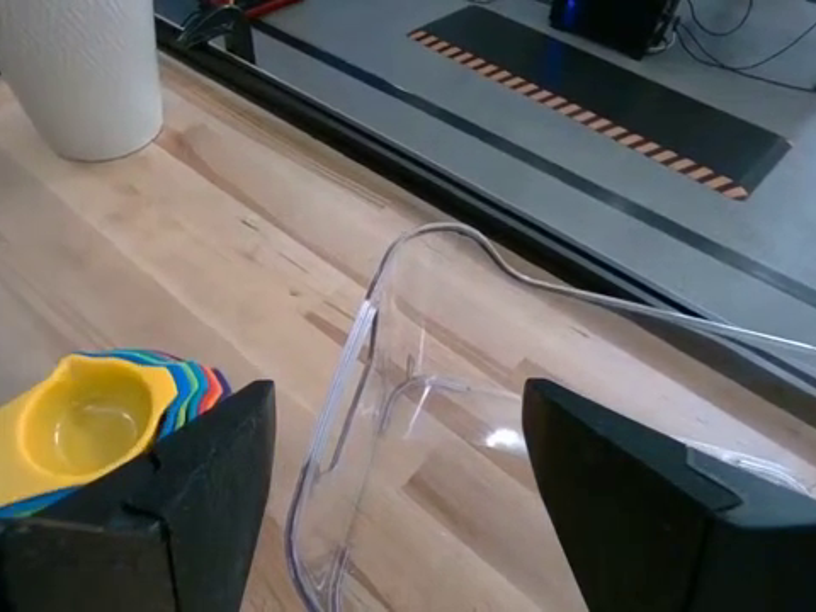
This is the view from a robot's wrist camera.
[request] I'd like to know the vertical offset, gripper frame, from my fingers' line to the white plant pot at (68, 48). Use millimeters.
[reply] The vertical component of the white plant pot's offset from the gripper axis, in the wrist image, is 87 millimetres up.
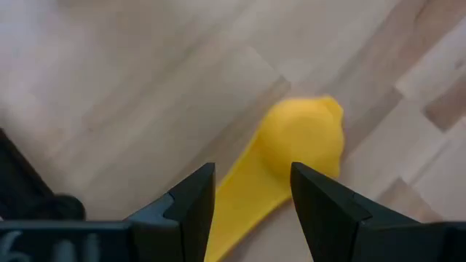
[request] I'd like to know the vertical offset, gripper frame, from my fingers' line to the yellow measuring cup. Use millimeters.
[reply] The vertical component of the yellow measuring cup's offset from the gripper axis, in the wrist image, is 7 millimetres up.
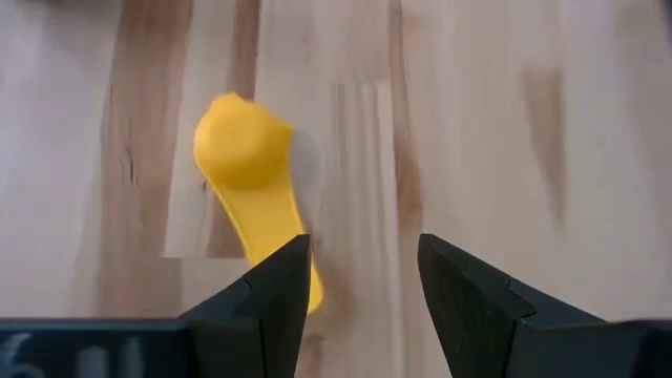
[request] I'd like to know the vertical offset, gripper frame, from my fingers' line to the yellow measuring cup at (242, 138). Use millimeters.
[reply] The vertical component of the yellow measuring cup's offset from the gripper axis, in the wrist image, is 20 millimetres up.
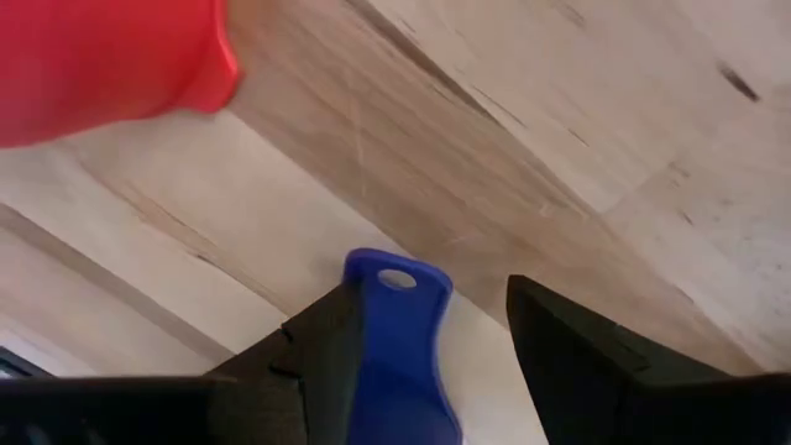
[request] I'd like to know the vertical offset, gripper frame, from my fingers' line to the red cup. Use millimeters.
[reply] The vertical component of the red cup's offset from the gripper axis, in the wrist image, is 58 millimetres up.
